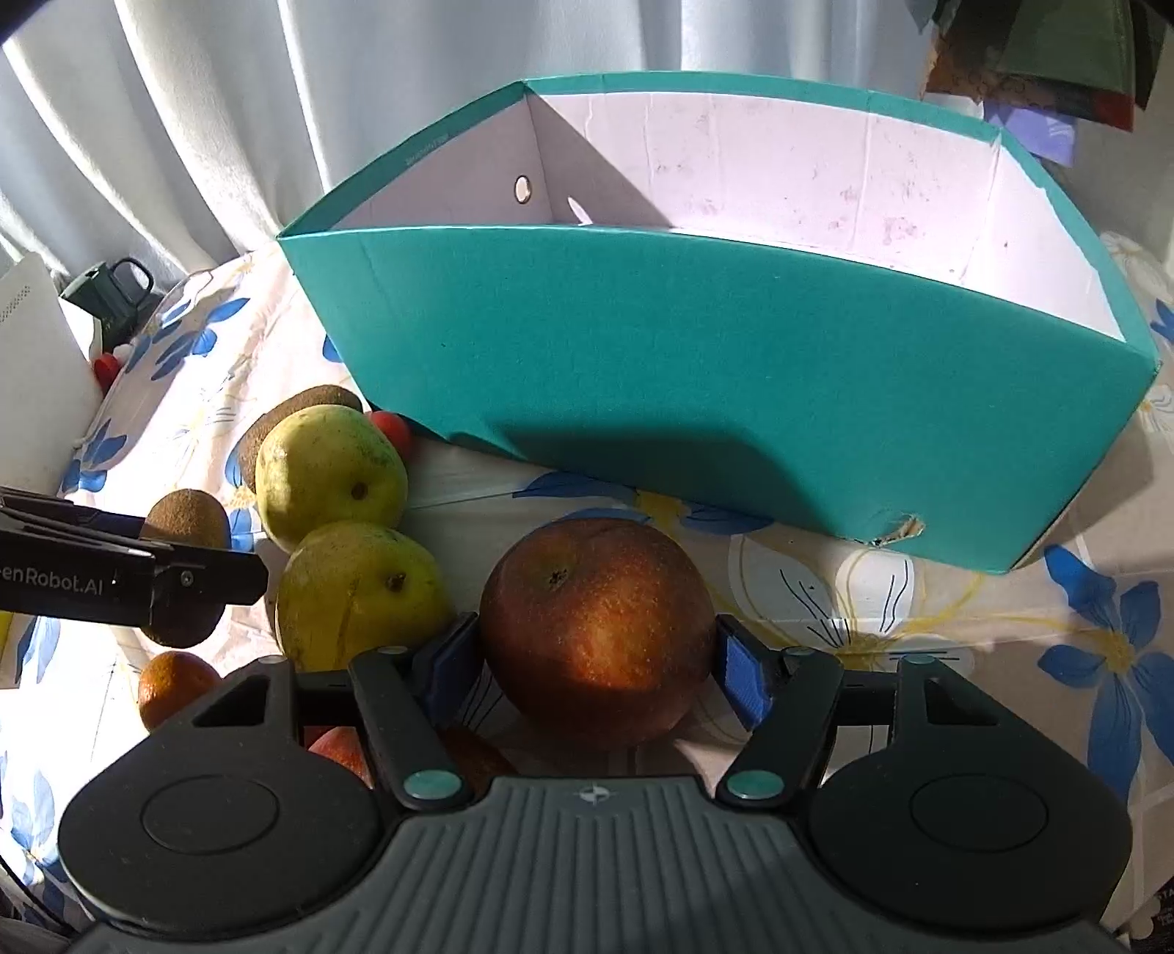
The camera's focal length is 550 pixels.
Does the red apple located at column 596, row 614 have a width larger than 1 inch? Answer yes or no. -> yes
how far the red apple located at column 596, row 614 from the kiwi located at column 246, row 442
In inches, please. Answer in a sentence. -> Between the red apple located at column 596, row 614 and the kiwi located at column 246, row 442, the distance is 8.0 inches.
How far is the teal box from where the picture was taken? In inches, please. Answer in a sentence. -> Looking through the camera, the teal box is about 4.5 inches away.
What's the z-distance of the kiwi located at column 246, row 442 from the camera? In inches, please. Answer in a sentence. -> Measured from the camera, the kiwi located at column 246, row 442 is 8.7 inches away.
